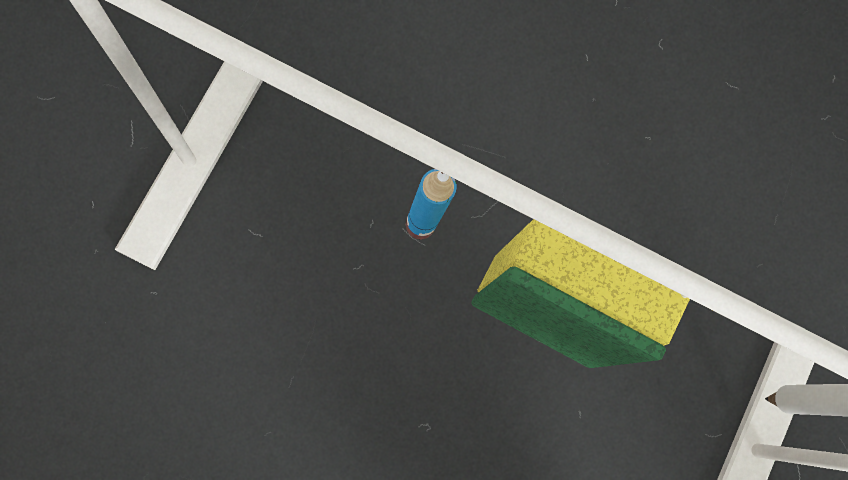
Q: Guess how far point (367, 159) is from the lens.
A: 26.2in.
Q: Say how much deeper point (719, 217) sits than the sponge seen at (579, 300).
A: 12.7in.
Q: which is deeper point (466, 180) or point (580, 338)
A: Point (580, 338).
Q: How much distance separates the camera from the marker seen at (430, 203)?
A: 15.3in.
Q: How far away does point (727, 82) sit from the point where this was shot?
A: 27.6in.
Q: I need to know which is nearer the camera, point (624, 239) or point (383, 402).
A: Point (624, 239).
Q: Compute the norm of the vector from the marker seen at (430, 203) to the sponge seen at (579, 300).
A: 3.1in.
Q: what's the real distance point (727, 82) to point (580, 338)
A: 15.2in.
